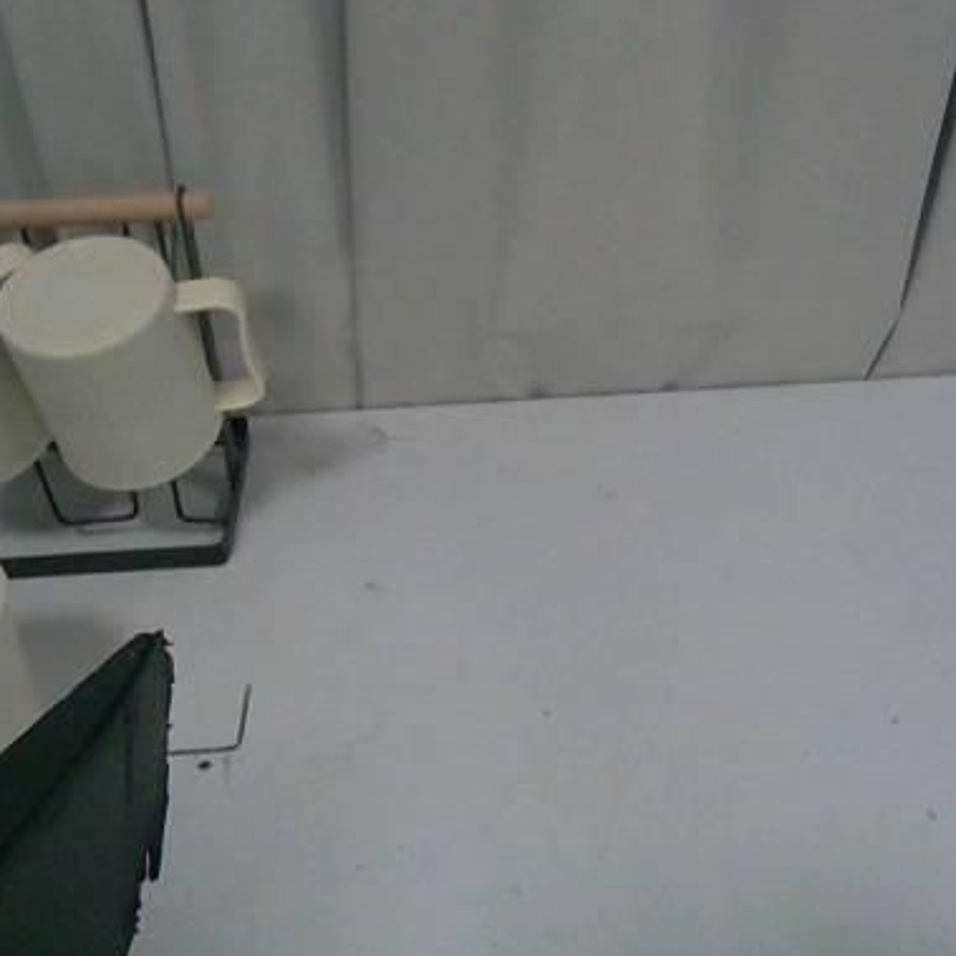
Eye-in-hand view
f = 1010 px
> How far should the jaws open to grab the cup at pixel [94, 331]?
Close to 9.9 centimetres.
